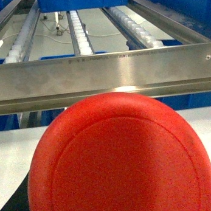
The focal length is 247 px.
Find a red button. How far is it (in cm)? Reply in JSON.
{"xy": [121, 158], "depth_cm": 6.6}
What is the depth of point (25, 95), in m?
0.423
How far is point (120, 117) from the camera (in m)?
0.067
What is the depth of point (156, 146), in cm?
6.6
